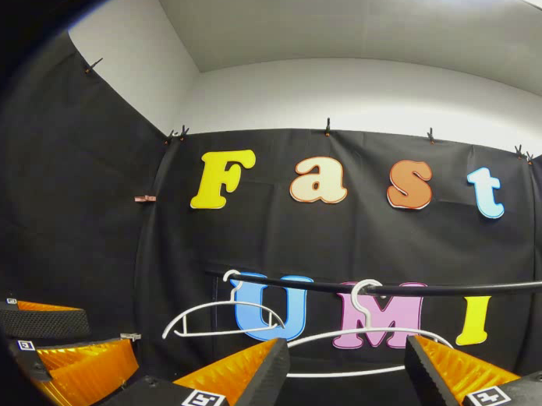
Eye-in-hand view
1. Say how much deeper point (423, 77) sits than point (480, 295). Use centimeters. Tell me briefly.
By about 137.1 cm.
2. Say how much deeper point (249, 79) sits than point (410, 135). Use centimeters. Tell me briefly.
By about 86.0 cm.
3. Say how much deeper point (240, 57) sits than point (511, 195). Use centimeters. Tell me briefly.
By about 124.1 cm.
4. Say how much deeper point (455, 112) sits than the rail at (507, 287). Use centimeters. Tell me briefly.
By about 117.6 cm.
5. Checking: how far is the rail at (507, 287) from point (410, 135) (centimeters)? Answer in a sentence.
I'd say 103.5 cm.
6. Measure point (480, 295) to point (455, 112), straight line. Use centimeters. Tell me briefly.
Straight line: 180.8 cm.
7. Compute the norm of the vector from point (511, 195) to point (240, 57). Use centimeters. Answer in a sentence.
That's roughly 246.1 cm.
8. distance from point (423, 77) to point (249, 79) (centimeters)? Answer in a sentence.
My estimate is 147.0 cm.
